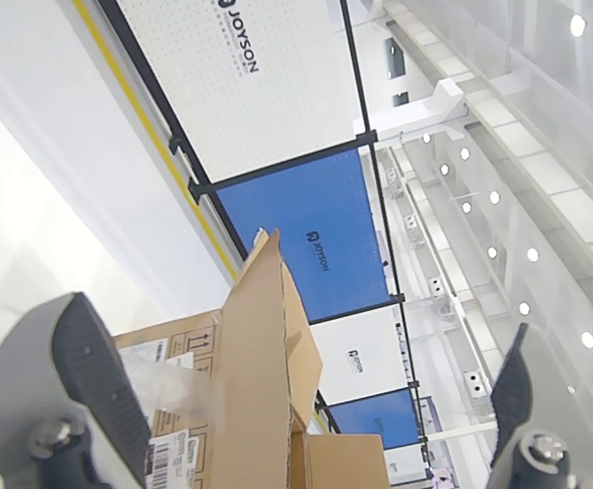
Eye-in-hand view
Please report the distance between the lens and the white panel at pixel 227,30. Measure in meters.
Close to 2.221 m.
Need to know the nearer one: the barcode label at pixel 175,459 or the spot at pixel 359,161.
The barcode label at pixel 175,459, it seems.
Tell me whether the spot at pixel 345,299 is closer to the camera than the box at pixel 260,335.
nope
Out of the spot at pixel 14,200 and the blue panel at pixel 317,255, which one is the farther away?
The blue panel at pixel 317,255, by depth.
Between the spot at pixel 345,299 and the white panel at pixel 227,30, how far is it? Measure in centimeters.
Roughly 204.4 cm.
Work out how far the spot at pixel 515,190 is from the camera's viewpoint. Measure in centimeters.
619.8 cm from the camera.
